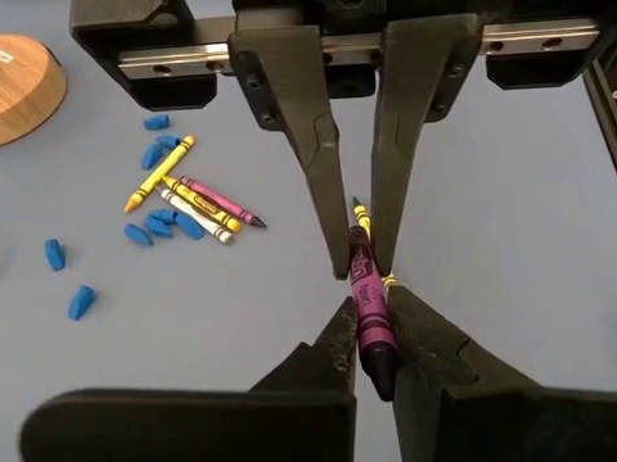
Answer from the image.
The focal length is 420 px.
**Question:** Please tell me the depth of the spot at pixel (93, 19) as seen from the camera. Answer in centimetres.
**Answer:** It's 13.3 centimetres away.

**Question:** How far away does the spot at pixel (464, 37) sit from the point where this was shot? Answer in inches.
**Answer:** Somewhere near 4.9 inches.

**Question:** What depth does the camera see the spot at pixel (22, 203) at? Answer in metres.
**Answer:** The camera is 0.367 metres from the spot at pixel (22, 203).

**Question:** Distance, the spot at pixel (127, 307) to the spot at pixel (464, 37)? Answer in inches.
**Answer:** My estimate is 11.1 inches.

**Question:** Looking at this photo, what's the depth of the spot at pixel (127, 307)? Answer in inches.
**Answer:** It's roughly 12.1 inches from the lens.

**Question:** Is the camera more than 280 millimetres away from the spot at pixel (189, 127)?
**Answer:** yes

